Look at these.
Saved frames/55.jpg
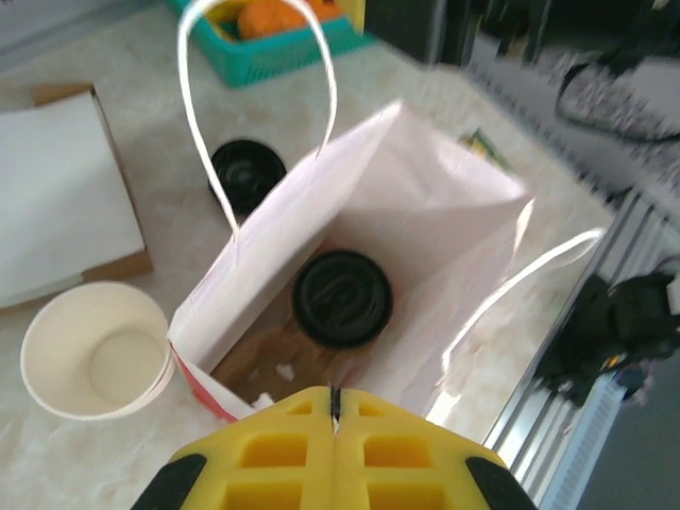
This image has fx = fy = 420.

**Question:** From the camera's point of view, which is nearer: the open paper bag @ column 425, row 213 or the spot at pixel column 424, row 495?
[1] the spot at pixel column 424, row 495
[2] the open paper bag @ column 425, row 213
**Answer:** 1

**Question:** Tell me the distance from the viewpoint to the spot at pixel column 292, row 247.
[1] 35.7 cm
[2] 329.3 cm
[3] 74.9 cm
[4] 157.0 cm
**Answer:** 1

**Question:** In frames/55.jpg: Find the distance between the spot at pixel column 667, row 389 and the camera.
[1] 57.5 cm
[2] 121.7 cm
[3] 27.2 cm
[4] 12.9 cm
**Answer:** 1

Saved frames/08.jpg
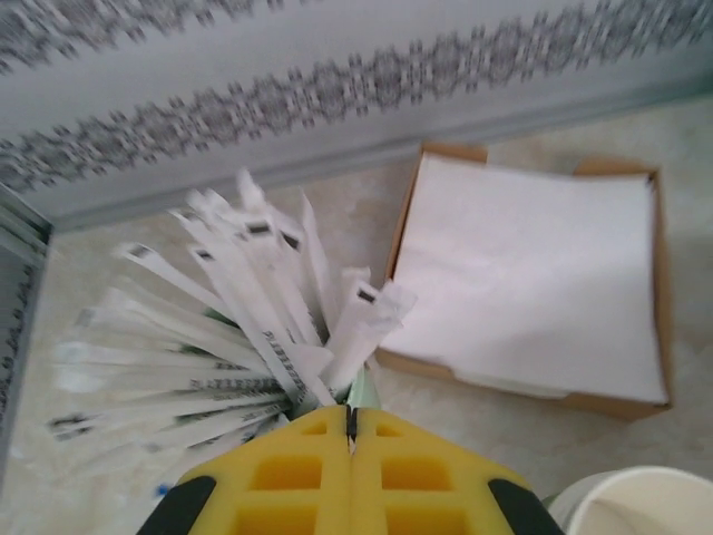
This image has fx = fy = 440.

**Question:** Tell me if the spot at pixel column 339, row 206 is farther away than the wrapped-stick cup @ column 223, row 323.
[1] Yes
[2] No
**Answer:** 1

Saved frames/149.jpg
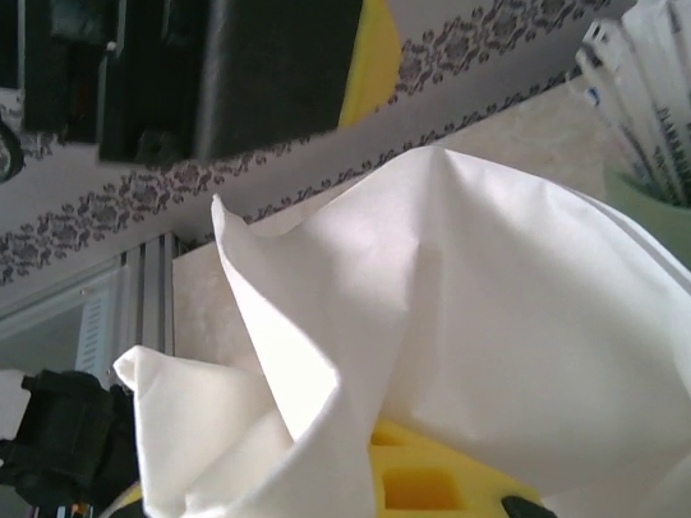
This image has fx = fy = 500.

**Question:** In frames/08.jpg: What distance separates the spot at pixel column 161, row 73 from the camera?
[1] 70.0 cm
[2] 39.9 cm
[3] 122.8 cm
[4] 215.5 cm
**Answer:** 2

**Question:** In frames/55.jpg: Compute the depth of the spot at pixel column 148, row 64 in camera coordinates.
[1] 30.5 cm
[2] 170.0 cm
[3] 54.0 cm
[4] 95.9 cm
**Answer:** 3

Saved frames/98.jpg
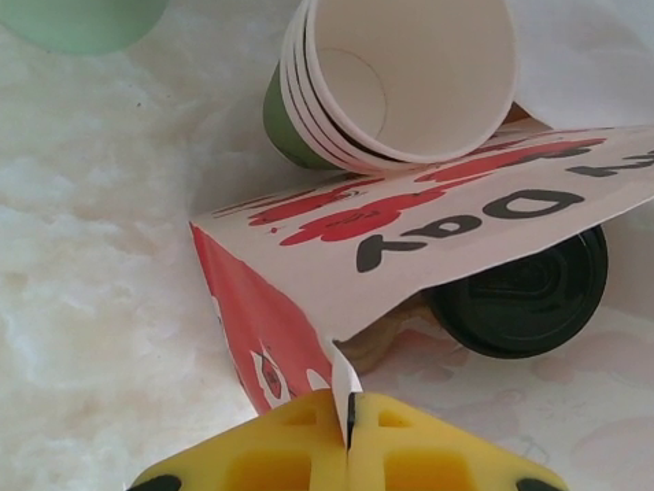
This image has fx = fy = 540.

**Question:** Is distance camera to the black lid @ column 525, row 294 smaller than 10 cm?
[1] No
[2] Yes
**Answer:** 1

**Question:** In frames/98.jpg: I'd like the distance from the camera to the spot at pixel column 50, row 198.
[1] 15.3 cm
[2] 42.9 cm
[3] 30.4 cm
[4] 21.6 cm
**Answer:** 3

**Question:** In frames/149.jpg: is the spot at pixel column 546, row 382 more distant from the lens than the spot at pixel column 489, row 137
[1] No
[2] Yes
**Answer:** 1

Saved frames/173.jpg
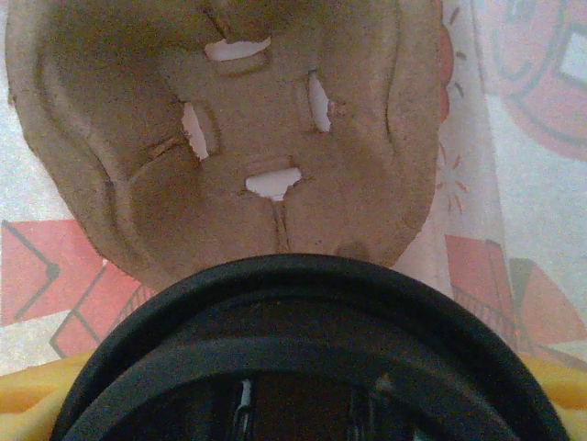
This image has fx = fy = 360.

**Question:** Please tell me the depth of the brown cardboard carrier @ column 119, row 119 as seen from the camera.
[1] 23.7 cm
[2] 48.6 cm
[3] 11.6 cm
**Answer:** 3

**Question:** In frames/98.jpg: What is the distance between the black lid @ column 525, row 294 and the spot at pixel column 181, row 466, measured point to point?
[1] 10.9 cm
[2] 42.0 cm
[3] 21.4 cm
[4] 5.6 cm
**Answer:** 3

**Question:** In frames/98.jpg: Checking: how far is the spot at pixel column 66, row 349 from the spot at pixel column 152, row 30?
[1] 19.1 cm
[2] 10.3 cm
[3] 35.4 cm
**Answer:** 1

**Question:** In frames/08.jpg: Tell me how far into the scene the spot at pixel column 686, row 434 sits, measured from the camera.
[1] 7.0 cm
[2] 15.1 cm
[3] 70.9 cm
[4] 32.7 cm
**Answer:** 4

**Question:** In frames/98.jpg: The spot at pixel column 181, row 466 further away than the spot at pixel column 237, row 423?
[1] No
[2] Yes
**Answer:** 1

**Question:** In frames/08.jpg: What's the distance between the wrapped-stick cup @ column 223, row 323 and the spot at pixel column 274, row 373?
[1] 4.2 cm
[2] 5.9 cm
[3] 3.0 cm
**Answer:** 1

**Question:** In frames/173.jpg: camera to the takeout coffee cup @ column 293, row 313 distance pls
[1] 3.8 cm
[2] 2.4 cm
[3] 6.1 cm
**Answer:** 3

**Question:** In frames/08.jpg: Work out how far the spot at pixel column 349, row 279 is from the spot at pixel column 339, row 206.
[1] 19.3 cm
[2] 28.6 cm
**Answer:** 2

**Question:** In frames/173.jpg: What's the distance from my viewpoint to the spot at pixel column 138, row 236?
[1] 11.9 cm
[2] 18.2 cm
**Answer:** 1

